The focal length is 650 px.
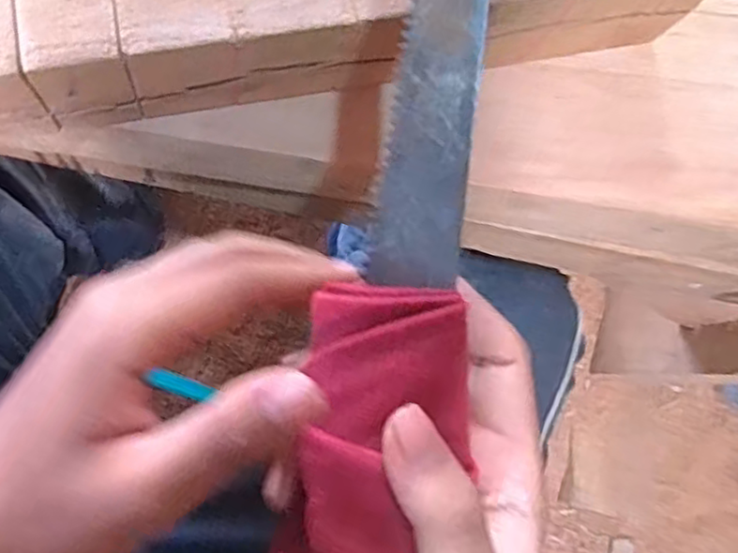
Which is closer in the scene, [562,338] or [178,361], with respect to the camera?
[178,361]

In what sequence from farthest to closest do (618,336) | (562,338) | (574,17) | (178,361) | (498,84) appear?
(618,336), (562,338), (498,84), (574,17), (178,361)

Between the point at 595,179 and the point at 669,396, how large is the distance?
3.043ft

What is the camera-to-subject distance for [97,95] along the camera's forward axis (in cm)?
25.6

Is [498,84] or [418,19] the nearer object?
[418,19]

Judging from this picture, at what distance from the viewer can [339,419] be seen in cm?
20.6

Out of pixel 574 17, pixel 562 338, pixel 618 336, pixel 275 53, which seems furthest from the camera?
pixel 618 336

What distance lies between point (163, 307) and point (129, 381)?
0.02 m

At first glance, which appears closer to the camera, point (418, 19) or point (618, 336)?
point (418, 19)

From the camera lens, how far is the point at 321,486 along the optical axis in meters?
0.21

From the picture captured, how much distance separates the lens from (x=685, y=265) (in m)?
0.41

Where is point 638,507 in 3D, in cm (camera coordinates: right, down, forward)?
(39.7, 34.2, 115.5)

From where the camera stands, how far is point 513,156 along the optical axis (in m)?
0.33

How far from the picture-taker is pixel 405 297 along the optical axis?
21.1 centimetres

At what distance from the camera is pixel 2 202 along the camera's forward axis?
1.559 feet

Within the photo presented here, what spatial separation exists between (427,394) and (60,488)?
0.360ft

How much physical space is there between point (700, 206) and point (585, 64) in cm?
8.8

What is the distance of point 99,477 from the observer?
18.1cm

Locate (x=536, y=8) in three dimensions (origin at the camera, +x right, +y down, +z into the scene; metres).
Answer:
(0.072, -0.117, 0.284)

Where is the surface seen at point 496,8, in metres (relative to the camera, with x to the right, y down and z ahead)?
(0.054, -0.115, 0.277)

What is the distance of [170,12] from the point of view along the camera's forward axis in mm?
242

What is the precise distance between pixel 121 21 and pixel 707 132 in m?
0.29

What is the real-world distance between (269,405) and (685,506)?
1.17 meters
